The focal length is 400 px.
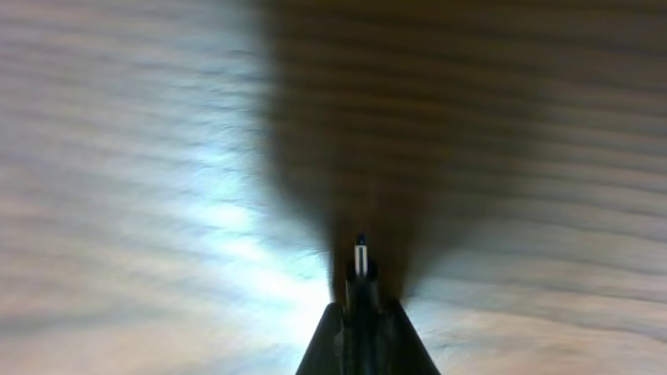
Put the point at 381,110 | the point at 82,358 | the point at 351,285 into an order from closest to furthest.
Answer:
the point at 381,110 < the point at 351,285 < the point at 82,358

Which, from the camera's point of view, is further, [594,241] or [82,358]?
[82,358]

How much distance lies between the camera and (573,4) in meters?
0.06

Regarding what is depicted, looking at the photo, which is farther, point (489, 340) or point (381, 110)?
point (489, 340)

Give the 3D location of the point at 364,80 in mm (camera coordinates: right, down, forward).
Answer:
(5, -18, 68)

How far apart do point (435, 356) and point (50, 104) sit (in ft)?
0.34

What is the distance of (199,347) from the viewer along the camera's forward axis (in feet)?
0.35

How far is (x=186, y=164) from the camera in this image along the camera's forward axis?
3.10 inches

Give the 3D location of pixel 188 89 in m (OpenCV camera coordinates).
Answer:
(-0.025, -0.017, 0.071)

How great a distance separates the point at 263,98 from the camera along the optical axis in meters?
0.07

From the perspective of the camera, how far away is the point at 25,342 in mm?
112

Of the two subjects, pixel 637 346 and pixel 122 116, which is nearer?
pixel 122 116

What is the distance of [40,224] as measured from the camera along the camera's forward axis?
90 mm

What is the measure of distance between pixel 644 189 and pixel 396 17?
2.29 inches

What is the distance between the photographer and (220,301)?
3.86 inches

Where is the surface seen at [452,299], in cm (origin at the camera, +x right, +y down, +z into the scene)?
(2.8, 2.6, 9.2)

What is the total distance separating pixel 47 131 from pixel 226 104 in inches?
1.43

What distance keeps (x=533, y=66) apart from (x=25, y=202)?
10.4cm

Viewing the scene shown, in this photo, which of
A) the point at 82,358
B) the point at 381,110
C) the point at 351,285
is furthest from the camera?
the point at 82,358

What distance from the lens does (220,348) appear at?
10.8cm

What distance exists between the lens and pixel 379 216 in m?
0.08

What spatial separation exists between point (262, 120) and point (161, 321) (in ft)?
0.21

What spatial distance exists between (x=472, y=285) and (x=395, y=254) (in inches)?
0.78
